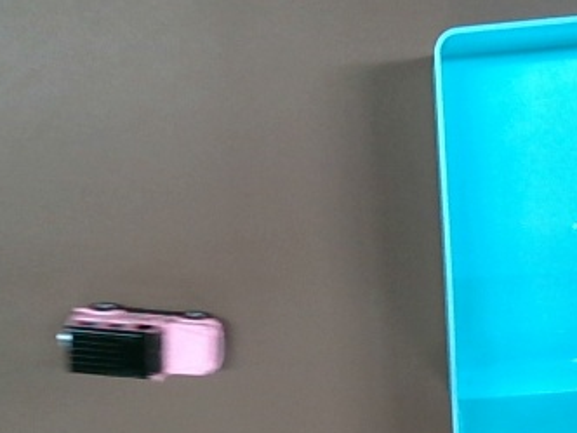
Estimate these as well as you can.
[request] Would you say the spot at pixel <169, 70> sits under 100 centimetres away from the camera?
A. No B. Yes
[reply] B
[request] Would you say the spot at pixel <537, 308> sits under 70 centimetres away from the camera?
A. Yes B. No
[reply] A
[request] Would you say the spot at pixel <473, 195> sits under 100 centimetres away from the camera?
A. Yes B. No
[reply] A
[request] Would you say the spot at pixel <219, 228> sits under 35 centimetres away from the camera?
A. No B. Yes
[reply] A
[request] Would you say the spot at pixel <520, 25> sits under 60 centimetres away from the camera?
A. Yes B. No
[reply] A
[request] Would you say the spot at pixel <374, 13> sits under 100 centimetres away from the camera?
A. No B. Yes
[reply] B
